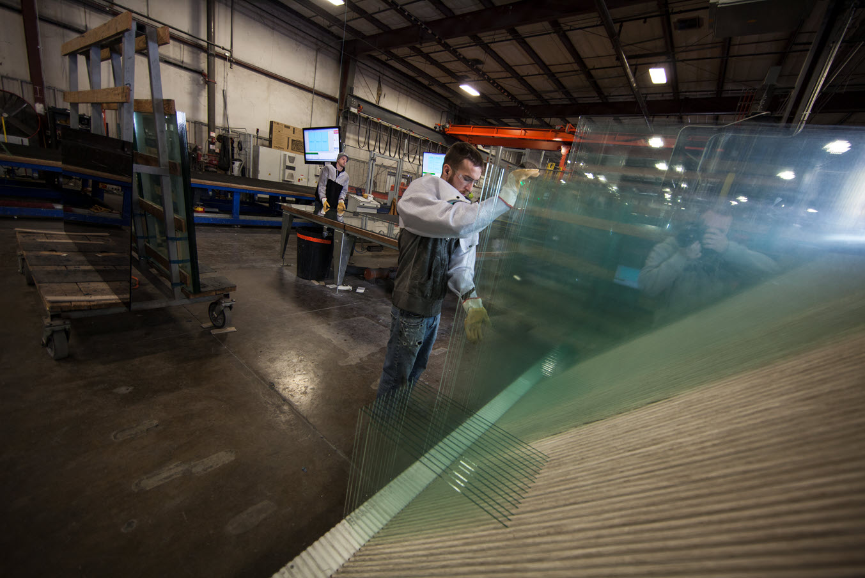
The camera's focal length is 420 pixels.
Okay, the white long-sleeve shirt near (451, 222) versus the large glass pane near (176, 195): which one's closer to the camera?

The white long-sleeve shirt, I think.

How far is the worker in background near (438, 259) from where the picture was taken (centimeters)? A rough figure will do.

About 233 centimeters from the camera.

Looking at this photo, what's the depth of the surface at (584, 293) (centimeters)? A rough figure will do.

I'd say 200 centimeters.

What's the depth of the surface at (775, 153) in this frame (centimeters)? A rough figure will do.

It's 139 centimeters away.

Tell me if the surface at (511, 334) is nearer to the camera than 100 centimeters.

Nope.

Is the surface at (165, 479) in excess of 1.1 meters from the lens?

Yep.

